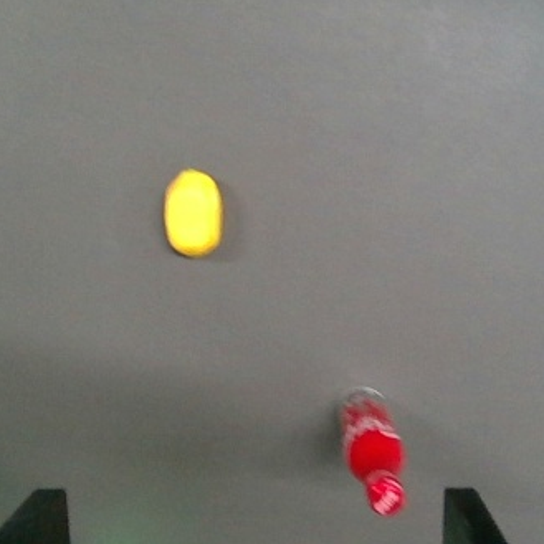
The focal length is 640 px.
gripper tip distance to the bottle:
41.1 centimetres.
